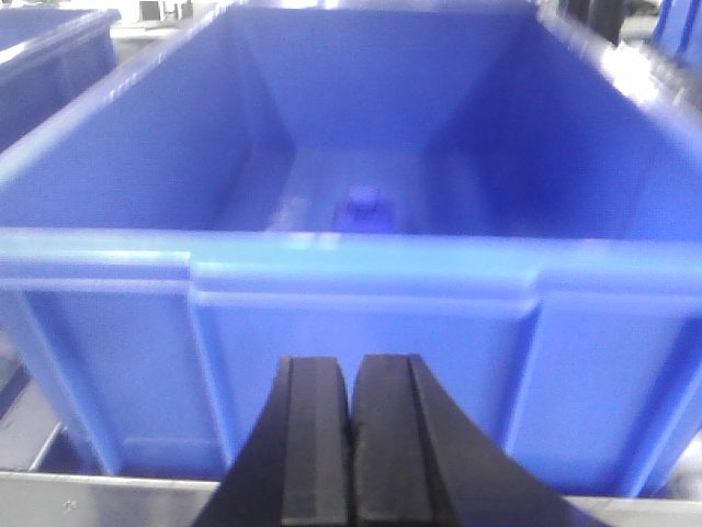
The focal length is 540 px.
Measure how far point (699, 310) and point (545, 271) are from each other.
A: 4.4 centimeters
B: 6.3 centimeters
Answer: B
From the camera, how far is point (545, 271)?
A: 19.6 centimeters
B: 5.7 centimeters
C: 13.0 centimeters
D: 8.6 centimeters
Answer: A
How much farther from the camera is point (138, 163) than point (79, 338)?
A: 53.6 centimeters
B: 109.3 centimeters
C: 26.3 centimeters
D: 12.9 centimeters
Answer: D
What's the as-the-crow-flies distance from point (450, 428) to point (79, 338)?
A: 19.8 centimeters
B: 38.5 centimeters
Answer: A
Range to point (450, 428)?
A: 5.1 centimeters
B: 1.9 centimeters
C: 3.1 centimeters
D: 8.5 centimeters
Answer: D
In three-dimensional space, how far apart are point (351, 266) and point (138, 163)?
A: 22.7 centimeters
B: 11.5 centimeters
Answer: A
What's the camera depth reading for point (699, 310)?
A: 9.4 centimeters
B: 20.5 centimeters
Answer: B
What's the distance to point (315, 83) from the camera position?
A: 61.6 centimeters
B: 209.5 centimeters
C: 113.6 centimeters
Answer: A
